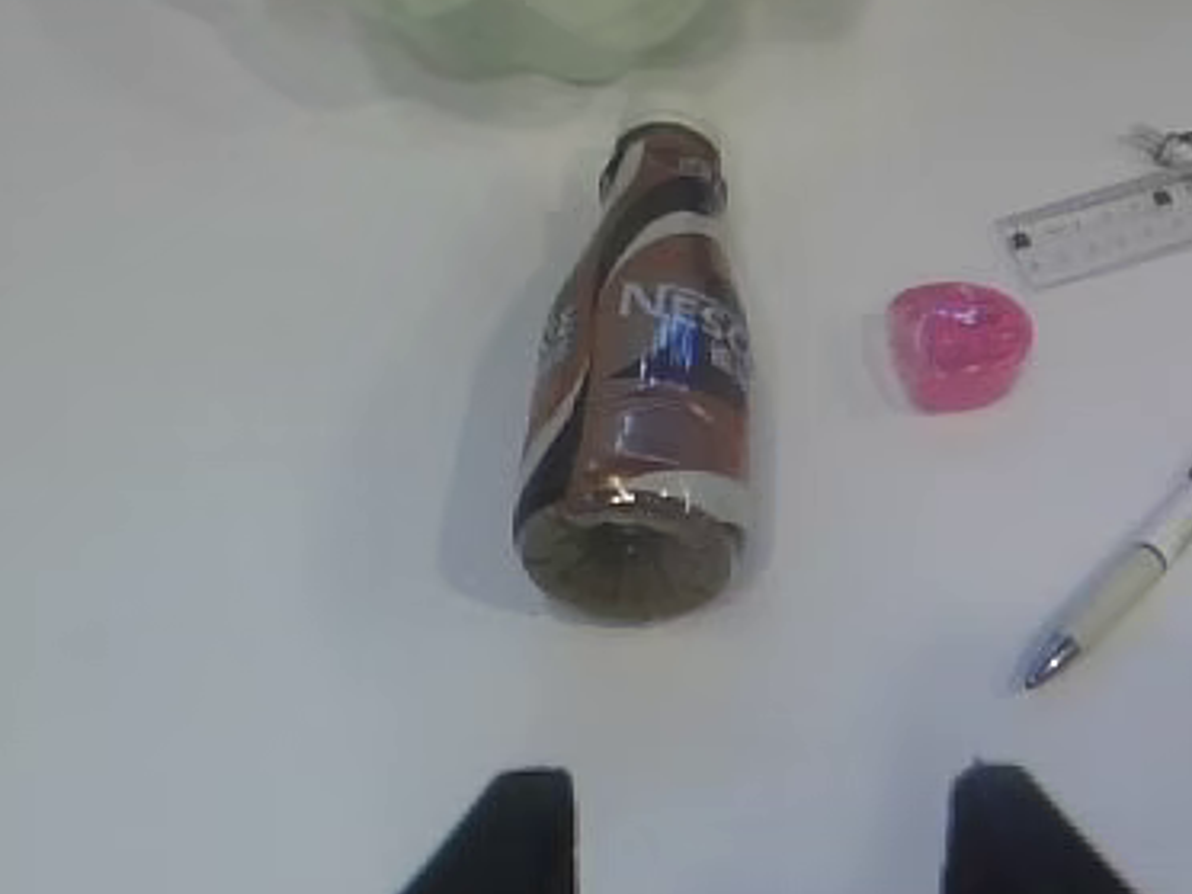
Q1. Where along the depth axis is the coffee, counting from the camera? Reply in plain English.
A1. 0.390 meters from the camera.

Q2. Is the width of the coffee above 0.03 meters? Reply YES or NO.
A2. YES

